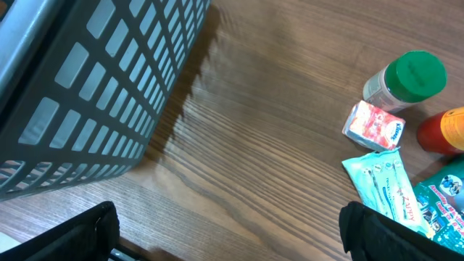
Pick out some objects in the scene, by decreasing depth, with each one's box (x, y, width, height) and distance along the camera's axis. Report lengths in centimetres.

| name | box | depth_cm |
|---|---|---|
| teal snack bag | [413, 156, 51, 98] | 33.0 |
| teal snack bag | [342, 149, 85, 84] | 32.4 |
| red bottle | [418, 107, 46, 47] | 32.0 |
| green lid bottle | [363, 51, 84, 61] | 30.1 |
| gray plastic basket | [0, 0, 210, 200] | 15.8 |

